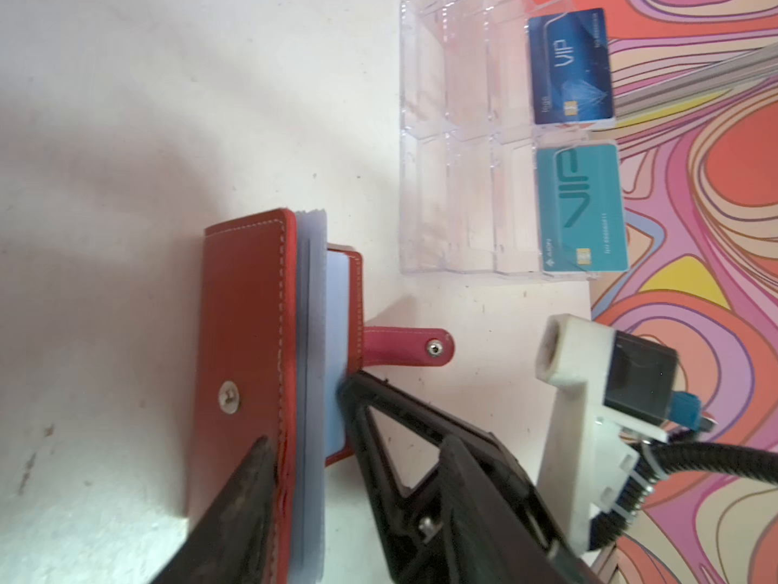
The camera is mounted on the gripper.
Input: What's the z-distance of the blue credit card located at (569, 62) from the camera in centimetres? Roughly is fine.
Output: 28 centimeters.
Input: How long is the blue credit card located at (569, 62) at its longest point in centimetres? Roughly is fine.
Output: 8 centimeters.
